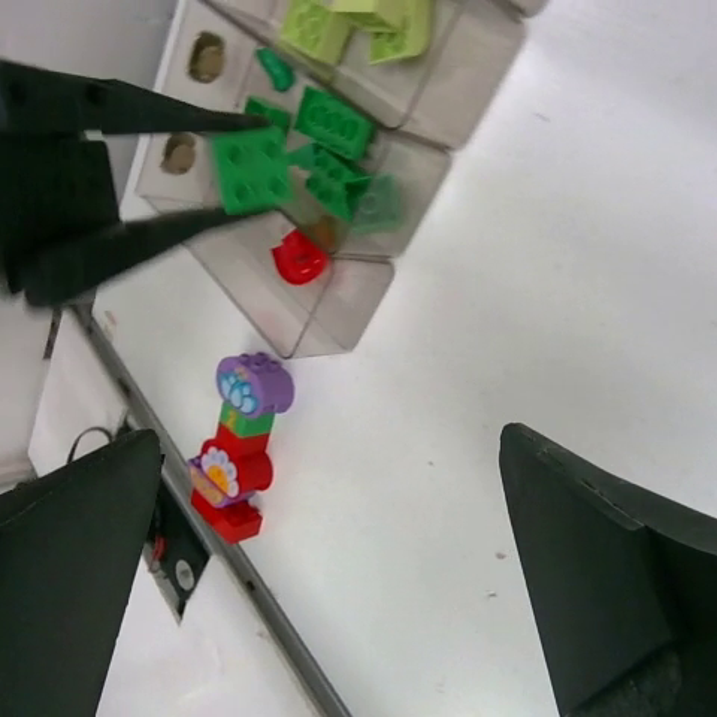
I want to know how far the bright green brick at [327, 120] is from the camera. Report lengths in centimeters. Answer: 39.3 cm.
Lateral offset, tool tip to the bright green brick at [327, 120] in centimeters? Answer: 0.8 cm left.
